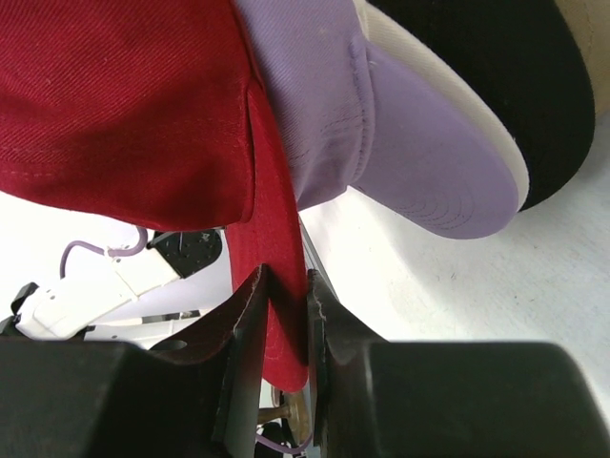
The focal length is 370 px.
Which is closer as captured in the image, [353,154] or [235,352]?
[235,352]

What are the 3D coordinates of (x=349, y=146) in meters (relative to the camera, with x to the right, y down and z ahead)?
(0.016, -0.031, 0.132)

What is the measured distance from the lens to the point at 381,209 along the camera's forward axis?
0.374 meters

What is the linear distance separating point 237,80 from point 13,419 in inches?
3.64

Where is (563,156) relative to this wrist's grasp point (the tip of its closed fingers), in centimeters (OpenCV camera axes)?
(11.4, -4.9, 0.5)

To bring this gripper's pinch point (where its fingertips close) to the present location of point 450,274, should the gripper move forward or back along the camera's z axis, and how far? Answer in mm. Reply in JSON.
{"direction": "forward", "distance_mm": 128}

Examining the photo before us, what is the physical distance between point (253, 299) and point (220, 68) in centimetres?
6.3

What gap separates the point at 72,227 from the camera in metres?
0.733

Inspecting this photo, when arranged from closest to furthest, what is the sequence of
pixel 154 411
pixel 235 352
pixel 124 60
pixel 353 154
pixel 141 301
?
pixel 154 411
pixel 235 352
pixel 124 60
pixel 353 154
pixel 141 301

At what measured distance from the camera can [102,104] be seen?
0.096m

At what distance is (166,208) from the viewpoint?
0.129 meters

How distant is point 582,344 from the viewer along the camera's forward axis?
18.2 centimetres

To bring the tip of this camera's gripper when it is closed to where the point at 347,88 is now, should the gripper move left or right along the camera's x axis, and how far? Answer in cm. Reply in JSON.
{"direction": "right", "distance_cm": 1.9}

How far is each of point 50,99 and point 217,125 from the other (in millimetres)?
42

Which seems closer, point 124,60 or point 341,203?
point 124,60

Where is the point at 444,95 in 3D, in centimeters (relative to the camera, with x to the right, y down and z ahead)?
(4.4, -4.4, 11.8)

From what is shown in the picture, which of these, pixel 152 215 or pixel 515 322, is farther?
pixel 515 322

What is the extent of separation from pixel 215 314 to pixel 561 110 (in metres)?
0.144

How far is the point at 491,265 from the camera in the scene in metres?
0.236

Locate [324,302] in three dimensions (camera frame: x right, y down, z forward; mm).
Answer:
(5, 19, 104)

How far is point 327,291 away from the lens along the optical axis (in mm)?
115

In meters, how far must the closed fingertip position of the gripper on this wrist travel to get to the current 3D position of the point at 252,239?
0.021

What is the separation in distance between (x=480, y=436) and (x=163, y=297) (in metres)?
0.863

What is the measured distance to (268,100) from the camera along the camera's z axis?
109 mm

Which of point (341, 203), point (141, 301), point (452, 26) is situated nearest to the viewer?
point (452, 26)

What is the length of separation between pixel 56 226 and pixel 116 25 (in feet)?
2.536

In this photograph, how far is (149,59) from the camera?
0.092 metres
